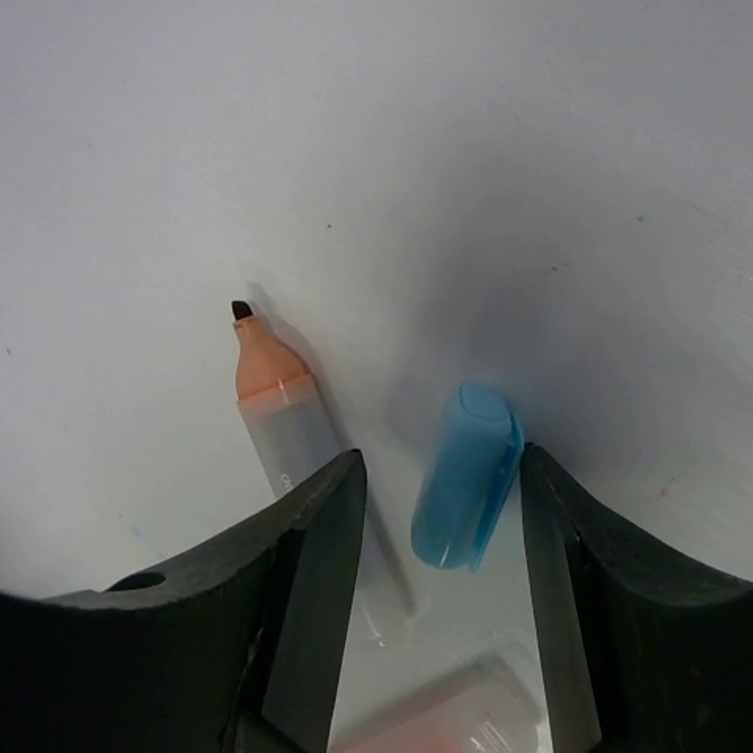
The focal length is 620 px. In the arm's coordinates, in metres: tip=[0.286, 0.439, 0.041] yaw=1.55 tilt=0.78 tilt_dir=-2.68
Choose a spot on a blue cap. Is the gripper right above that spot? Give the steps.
Blue cap: at (469, 477)
Where the gripper would land: (442, 461)
Offset right in the image ≈ 0.009 m
Offset up in the image ≈ -0.001 m
Image right, in the arm's axes = (cos(yaw), sin(yaw)) = (cos(1.55), sin(1.55)) = (0.021, 1.000)
Image up, in the arm's axes = (-sin(yaw), cos(yaw)) = (-1.000, 0.021)
Move = offset right * image right + offset up * image up = 0.009 * (0.021, 1.000) + (-0.001) * (-1.000, 0.021) = (0.001, 0.009) m
Goal = tip + move = (0.286, 0.439) + (0.001, 0.009) = (0.287, 0.448) m
Distance to move = sqrt(0.001^2 + 0.009^2) = 0.009 m
Lined up (within 0.02 m)? 0.009 < 0.02, so yes
